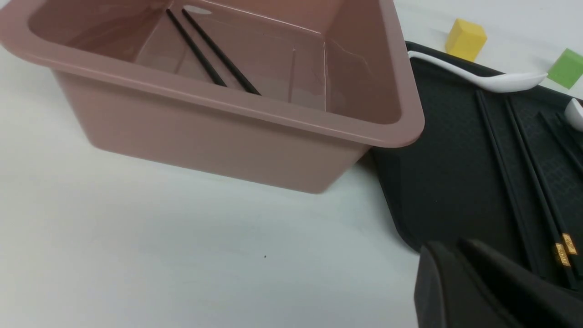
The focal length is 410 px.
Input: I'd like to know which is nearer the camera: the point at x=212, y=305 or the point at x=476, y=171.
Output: The point at x=212, y=305
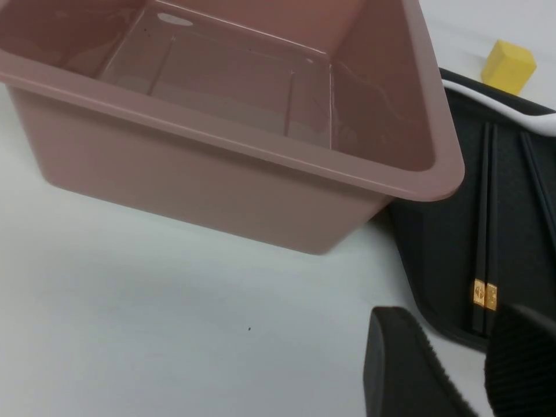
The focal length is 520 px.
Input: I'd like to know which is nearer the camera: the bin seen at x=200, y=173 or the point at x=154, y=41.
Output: The bin seen at x=200, y=173
